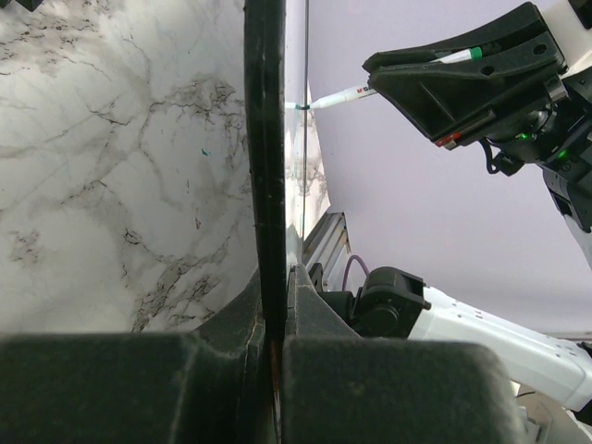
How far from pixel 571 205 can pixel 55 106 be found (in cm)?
41.1

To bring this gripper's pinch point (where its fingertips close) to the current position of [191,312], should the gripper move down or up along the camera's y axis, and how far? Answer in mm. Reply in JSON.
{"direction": "down", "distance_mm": 44}

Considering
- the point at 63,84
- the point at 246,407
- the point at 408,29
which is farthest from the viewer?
the point at 408,29

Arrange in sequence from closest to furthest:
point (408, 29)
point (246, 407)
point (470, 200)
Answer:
point (246, 407), point (408, 29), point (470, 200)

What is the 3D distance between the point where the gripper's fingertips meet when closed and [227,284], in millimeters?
175

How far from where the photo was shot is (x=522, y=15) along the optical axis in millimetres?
253

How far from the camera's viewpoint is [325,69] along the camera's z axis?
0.650 metres

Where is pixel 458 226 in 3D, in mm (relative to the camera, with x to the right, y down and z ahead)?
(306, -1, 690)

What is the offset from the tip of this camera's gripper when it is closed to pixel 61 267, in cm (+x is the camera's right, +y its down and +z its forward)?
(-10.7, 0.1, 2.3)

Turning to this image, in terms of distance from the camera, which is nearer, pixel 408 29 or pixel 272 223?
pixel 272 223

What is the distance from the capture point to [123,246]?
8.21 inches

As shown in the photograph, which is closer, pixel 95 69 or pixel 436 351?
pixel 436 351

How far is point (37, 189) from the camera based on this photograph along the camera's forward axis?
0.164 m

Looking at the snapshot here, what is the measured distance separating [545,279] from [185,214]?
0.702 m

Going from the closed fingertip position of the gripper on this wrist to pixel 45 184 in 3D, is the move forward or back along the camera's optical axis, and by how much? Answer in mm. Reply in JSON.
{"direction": "forward", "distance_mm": 19}

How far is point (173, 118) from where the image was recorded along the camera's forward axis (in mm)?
262

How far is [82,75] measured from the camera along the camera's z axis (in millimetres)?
192

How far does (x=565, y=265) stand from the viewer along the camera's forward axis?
0.663 m

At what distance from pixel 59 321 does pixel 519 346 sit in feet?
1.327

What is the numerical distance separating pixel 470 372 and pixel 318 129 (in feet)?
2.267

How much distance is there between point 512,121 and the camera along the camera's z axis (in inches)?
10.71

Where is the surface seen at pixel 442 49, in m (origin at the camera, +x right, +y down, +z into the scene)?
(0.105, -0.129, 0.262)

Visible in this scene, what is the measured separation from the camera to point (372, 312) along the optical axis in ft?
1.333

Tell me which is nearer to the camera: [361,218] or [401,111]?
[401,111]

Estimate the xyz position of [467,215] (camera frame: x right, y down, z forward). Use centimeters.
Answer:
(31.9, -2.0, 67.9)

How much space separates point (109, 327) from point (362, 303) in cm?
28.8

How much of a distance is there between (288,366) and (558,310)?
84.9 centimetres
